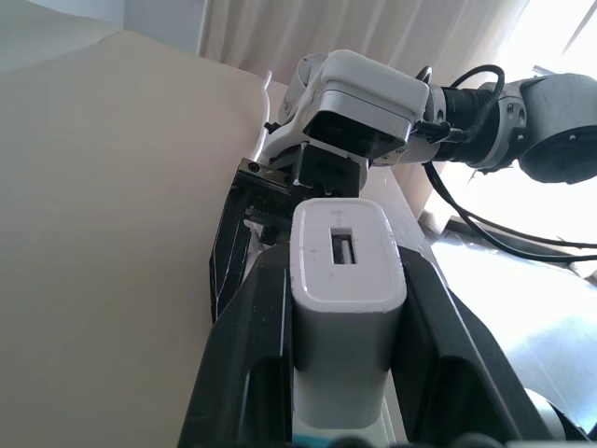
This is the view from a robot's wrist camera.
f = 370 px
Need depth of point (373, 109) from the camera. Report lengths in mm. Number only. 154
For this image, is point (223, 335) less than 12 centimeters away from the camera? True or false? true
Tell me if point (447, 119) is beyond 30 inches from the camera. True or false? false
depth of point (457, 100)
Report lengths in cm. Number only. 26.9
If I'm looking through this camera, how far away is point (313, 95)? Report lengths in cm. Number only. 17.0
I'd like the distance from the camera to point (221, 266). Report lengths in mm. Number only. 165
